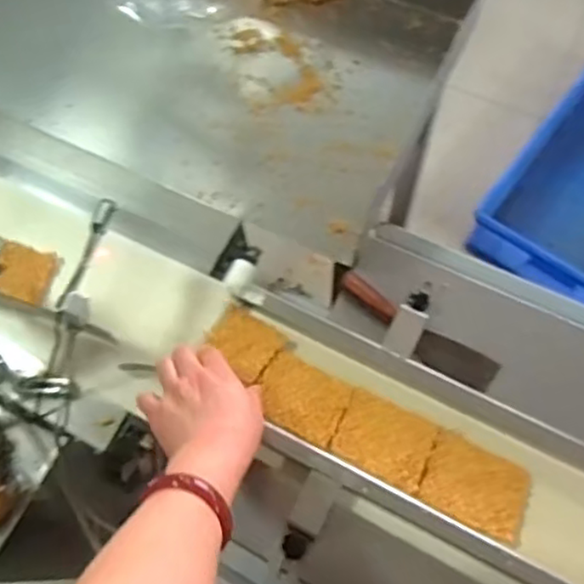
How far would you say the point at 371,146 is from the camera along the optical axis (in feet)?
2.64

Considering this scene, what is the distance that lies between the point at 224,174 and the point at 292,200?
0.09 meters

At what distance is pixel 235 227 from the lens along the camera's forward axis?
30.00 inches

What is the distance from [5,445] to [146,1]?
22.40 inches

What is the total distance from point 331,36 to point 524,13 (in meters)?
1.06

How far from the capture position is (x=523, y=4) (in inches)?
67.28

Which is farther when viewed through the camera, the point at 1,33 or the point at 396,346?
the point at 1,33

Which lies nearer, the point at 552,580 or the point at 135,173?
the point at 552,580

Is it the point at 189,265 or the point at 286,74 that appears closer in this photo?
the point at 189,265

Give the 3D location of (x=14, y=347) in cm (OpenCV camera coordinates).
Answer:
(-29.7, 5.9, 71.2)

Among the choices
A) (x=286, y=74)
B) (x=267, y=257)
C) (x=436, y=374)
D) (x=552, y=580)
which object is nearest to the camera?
(x=552, y=580)

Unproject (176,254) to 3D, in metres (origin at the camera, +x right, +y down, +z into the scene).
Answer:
(-0.127, -0.041, 0.726)

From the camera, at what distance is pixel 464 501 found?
24.68 inches

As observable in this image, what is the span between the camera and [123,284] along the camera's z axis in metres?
0.71

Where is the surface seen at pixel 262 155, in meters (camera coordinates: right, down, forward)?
(-0.037, -0.167, 0.808)

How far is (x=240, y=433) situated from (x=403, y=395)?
7.63 inches

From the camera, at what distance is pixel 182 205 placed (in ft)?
2.53

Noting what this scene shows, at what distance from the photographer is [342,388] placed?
0.67 metres

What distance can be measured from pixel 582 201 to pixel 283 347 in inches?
47.62

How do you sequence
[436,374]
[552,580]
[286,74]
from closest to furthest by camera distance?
[552,580], [436,374], [286,74]

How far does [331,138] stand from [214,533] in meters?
0.51

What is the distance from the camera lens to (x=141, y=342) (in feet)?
2.30

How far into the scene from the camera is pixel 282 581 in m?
0.61
